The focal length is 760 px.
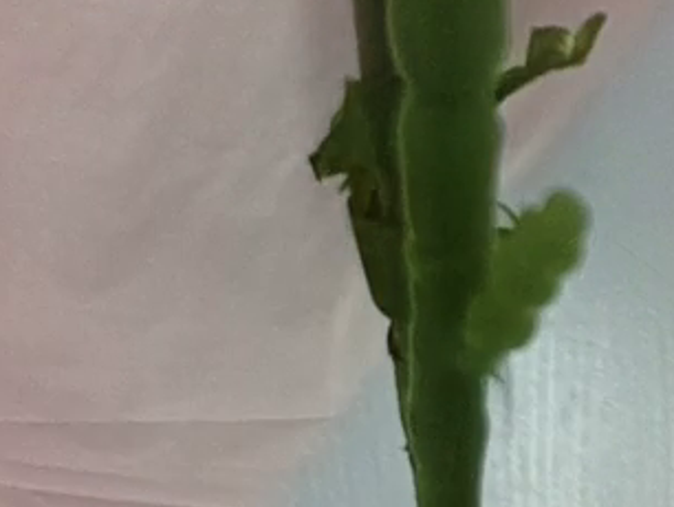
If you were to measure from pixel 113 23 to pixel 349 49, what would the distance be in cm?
7.8

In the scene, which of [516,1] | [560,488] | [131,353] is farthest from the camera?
[131,353]

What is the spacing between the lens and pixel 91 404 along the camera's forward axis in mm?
263

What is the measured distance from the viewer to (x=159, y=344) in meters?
0.25

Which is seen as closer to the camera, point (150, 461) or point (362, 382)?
point (362, 382)

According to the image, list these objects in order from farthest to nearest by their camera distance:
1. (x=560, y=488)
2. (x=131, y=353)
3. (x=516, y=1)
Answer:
(x=131, y=353)
(x=560, y=488)
(x=516, y=1)

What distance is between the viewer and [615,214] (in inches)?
8.18

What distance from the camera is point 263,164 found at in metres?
0.23

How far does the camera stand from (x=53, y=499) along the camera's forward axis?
27.9cm

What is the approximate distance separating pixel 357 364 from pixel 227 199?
65 mm

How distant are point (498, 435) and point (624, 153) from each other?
9.6 cm

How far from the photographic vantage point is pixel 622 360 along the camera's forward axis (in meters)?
0.22

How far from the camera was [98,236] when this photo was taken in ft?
0.81

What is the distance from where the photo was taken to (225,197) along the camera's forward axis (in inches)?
9.20

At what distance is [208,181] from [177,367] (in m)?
0.06

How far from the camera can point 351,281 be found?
0.756ft

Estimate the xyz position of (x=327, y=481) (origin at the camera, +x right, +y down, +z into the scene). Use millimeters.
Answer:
(-4, 76, 248)

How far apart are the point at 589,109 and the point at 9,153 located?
0.19m

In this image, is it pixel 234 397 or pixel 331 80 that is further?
pixel 234 397

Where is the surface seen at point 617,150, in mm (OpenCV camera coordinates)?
(79, -29, 204)

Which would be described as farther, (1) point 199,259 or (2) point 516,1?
(1) point 199,259

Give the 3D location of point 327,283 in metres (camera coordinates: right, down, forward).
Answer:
(-0.003, 0.009, 0.232)
